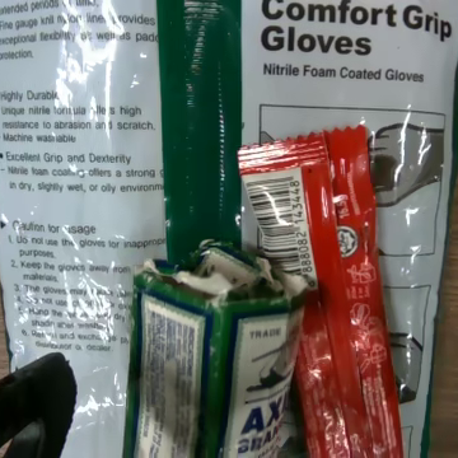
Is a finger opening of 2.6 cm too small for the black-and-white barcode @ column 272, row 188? no
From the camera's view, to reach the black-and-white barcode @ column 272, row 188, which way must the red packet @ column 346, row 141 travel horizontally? left
